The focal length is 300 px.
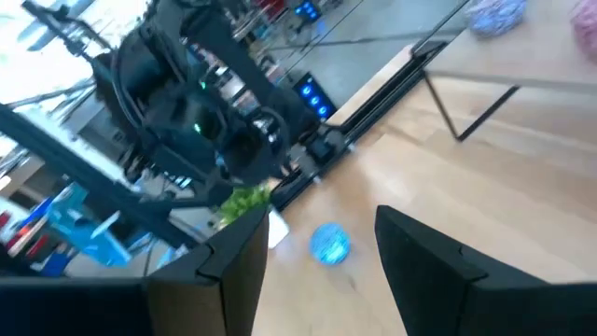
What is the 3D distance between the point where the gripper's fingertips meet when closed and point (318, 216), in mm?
500

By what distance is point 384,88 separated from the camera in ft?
2.379

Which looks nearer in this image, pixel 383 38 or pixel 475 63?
pixel 475 63

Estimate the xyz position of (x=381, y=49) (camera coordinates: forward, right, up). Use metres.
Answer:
(3.167, 0.880, 1.221)

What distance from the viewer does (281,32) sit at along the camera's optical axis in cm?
541.1

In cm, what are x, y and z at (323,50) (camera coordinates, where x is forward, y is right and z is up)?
(459.7, 39.7, 174.1)

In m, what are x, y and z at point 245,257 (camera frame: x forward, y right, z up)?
(0.074, -0.013, -0.022)

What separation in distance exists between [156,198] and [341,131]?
1.416 feet

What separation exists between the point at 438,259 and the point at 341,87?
3.218 m

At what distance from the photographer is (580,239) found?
30.2cm

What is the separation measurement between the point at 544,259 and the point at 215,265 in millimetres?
374

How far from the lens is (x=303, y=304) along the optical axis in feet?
1.552

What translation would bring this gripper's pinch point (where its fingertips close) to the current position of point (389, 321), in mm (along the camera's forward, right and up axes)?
(260, 103, -172)

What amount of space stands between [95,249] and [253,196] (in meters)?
2.502

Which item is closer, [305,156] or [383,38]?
[305,156]

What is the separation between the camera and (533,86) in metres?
0.289

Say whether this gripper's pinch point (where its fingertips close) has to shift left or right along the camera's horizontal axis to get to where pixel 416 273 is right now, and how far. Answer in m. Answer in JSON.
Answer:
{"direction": "right", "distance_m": 0.020}

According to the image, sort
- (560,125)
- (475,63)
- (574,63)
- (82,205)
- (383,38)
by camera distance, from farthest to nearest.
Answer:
(383,38) > (82,205) > (560,125) > (475,63) > (574,63)

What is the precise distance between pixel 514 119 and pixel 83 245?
9.553ft

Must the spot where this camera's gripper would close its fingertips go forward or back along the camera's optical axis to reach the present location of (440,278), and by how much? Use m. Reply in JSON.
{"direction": "back", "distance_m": 0.041}

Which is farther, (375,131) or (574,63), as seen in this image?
(375,131)

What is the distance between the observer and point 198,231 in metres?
0.682

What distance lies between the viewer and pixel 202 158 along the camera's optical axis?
33.9cm

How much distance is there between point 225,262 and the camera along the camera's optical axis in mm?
64

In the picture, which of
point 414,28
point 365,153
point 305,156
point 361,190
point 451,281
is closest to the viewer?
point 451,281

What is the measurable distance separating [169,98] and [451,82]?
539 millimetres

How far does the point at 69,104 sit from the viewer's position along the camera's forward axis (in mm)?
4126
